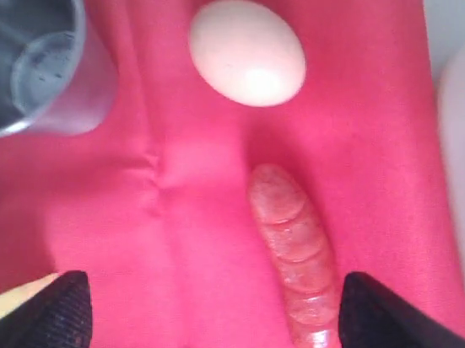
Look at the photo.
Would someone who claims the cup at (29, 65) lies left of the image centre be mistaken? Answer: No
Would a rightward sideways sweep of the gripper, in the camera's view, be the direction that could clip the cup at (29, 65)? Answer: No
